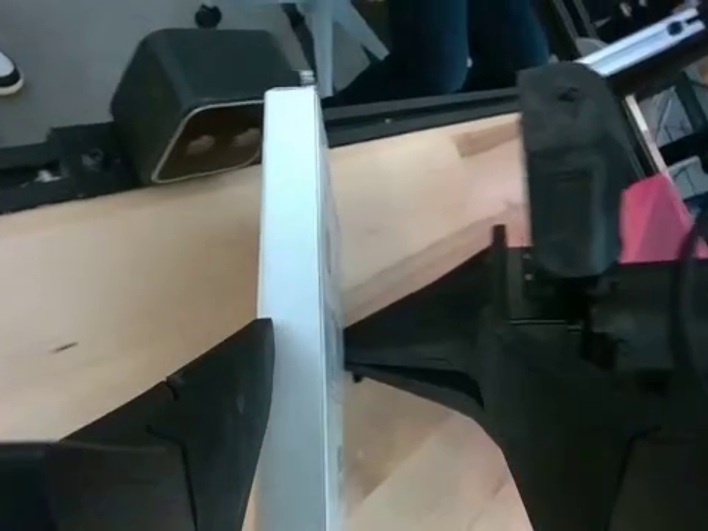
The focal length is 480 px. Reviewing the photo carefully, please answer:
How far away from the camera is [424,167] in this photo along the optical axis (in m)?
0.264

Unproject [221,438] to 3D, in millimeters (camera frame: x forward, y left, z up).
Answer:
(71, 19, -26)

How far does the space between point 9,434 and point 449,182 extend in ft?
0.752

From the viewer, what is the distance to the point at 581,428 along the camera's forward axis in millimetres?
70

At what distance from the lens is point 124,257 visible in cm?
15.0

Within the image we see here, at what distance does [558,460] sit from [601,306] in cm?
6.0

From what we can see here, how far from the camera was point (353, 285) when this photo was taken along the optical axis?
0.209 metres

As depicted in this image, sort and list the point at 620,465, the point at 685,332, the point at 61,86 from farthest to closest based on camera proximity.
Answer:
the point at 61,86, the point at 685,332, the point at 620,465

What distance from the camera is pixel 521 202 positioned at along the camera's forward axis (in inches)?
12.85

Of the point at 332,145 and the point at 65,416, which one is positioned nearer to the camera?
the point at 65,416

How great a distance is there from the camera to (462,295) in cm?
14.2

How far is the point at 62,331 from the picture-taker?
0.437ft

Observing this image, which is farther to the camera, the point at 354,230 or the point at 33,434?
the point at 354,230

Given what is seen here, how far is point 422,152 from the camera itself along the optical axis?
0.267 m

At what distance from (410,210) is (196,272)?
0.121m

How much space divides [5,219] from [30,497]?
12.3 centimetres

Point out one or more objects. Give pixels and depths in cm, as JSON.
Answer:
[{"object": "white packet", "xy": [300, 266], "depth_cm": 11.3}]

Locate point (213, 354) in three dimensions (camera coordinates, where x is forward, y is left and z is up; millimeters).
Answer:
(85, 25, -16)
